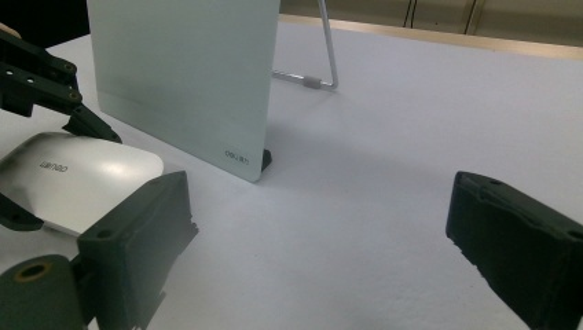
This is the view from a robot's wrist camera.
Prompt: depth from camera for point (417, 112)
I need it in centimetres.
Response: Its depth is about 26.2 centimetres.

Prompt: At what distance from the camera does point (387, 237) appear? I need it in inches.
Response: Point (387, 237) sits about 6.6 inches away.

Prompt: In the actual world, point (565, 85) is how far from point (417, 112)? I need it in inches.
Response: Around 5.9 inches, point to point.

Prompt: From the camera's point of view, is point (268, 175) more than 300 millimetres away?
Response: nope

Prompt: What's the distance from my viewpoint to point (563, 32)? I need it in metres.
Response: 1.267 metres or so.

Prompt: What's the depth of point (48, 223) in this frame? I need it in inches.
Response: Maybe 6.6 inches.

